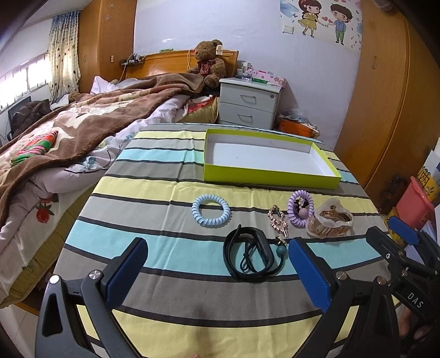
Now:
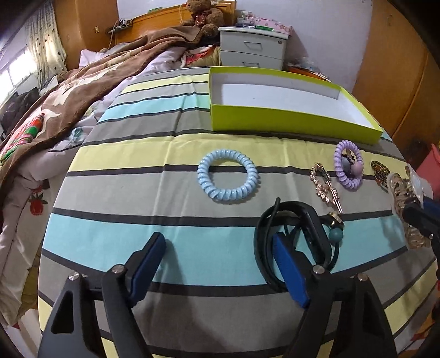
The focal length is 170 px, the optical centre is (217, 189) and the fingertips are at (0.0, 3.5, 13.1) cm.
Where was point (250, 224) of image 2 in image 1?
[222, 240]
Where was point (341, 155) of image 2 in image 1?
[294, 200]
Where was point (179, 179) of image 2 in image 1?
[180, 211]
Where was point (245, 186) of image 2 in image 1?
[220, 218]
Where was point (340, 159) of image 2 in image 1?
[293, 204]
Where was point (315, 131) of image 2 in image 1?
[279, 182]
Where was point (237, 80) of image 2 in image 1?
[226, 140]
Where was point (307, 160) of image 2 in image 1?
[268, 203]
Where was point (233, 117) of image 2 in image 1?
[218, 173]
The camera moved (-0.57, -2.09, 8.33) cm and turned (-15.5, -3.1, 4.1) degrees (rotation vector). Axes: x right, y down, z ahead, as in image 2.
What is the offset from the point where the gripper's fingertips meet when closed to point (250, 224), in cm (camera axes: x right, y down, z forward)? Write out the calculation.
In image 1: (222, 240)
Lens distortion: small
With the camera's turn undone = (222, 240) rotated by (15.5, 3.1, -4.1) degrees = (233, 192)
Parallax in y = 192 - 224 = -32 px
Pixels from centre = 192 - 189 = 3 px
Depth = (focal length * move down - pixels from centre * move ahead) / parallax = (170 * (-2.09) - 3 * 8.33) / (-32) = (-355.3 - 24.99) / (-32) = -380.29 / (-32) = 11.9 cm
Right of the camera = (x - centre x) * depth / focal length = (250 - 217) * 11.9 / 170 = 2.3 cm
Down from the camera = (y - centre y) * depth / focal length = (224 - 189) * 11.9 / 170 = 2.5 cm
Offset = (right, down, depth) - fingertips = (2.3, 2.5, 11.9) - (0.0, 3.5, 13.1) = (2.3, -1.0, -1.2) cm
Is that point where the fingertips would close? maybe
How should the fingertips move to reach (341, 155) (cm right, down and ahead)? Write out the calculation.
In image 1: (294, 200)
Lens distortion: too large to triangulate
Estimated depth ≈ 14.3 cm
Right of the camera ≈ 13.3 cm
Down from the camera ≈ -3.6 cm
Offset = (right, down, depth) - fingertips = (13.3, -3.6, 14.3) - (0.0, 3.5, 13.1) = (13.3, -7.1, 1.2) cm
Is that point where the fingertips would close? no
